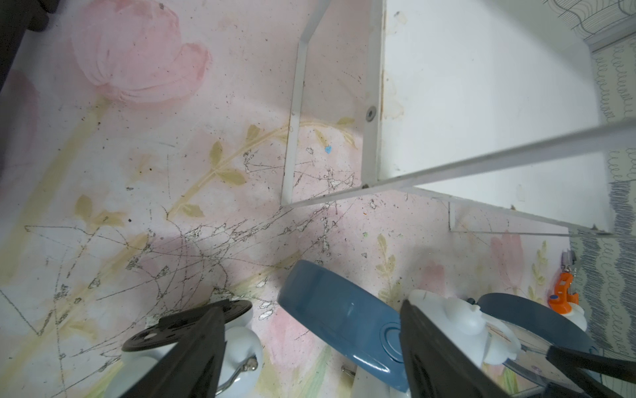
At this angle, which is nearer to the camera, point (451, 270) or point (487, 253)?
point (451, 270)

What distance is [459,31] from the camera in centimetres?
15.1

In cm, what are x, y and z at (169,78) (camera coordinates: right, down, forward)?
(-14.4, -10.8, 22.3)

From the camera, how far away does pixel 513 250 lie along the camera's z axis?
428 millimetres

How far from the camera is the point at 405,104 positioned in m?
0.12

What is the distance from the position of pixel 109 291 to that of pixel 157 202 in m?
0.08

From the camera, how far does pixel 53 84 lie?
18.8 centimetres

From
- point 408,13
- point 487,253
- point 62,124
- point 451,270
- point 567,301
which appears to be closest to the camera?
point 408,13

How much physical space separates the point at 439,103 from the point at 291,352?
256mm

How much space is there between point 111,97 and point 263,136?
0.14 metres

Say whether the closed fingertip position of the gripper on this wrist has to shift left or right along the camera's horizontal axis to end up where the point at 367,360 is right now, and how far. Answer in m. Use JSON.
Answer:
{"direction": "right", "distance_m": 0.033}

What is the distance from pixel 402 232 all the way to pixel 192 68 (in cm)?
32.1

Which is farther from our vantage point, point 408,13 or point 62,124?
point 62,124

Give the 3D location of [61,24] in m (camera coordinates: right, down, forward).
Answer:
(-0.220, -0.138, 0.194)

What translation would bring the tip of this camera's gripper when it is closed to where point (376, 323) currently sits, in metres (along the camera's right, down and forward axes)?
(0.041, 0.029, 0.050)

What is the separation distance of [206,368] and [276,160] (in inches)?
7.91

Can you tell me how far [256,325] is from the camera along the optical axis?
0.23m

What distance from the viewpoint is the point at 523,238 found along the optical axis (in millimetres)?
445

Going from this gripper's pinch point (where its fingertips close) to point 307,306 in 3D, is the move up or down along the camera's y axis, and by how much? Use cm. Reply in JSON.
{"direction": "down", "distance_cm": 2.4}

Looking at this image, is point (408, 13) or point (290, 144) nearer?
point (408, 13)

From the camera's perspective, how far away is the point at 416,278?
0.32 m

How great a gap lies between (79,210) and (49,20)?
15.4 centimetres

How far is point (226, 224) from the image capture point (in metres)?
0.23

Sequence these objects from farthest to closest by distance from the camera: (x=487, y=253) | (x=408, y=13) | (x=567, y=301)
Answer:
(x=567, y=301), (x=487, y=253), (x=408, y=13)

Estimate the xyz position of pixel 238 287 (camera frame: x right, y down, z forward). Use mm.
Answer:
(-76, 89, 227)

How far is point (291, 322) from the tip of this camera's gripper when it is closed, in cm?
17.2

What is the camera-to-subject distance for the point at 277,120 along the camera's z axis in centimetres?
26.5
